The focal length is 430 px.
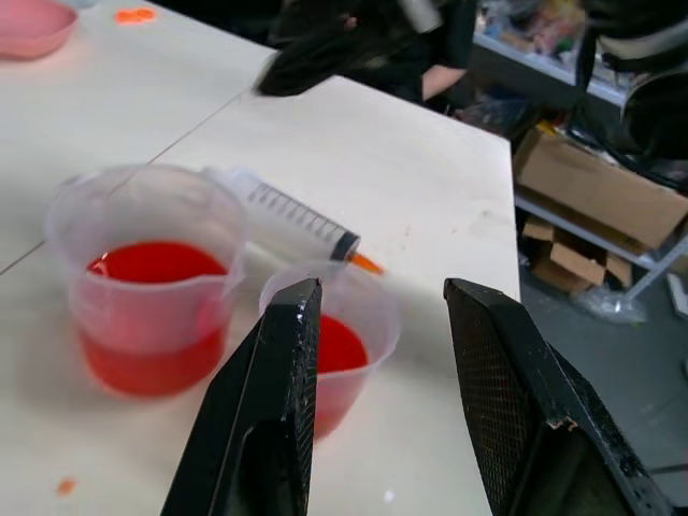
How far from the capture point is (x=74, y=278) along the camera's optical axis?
0.631ft

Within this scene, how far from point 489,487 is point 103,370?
23.0 centimetres

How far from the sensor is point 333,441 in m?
0.267

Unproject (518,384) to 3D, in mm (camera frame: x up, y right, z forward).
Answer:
(-18, 26, 63)

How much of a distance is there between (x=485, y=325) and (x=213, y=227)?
21.7cm

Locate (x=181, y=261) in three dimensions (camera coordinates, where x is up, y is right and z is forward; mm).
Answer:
(-1, -102, 270)

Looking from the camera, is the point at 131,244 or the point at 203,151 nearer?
the point at 131,244

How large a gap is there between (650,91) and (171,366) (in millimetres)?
319

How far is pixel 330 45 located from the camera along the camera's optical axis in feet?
0.649

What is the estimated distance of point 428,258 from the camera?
422 millimetres

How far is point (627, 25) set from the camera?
23.6 cm

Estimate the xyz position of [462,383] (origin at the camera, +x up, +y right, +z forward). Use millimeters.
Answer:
(-27, 26, 92)

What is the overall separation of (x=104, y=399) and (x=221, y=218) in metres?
0.127

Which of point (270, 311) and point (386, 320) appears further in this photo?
point (386, 320)

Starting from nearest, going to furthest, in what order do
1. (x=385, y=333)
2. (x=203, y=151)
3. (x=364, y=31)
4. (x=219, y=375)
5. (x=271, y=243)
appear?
(x=219, y=375) → (x=364, y=31) → (x=385, y=333) → (x=271, y=243) → (x=203, y=151)

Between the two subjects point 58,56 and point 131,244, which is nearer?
point 131,244

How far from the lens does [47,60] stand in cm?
49.3

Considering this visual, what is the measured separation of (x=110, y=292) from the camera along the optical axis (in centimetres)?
19.1

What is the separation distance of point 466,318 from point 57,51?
62.4 centimetres

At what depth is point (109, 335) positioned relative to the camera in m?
0.213

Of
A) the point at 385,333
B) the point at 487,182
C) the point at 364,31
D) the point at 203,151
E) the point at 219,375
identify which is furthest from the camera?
the point at 487,182

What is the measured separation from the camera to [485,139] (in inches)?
27.43
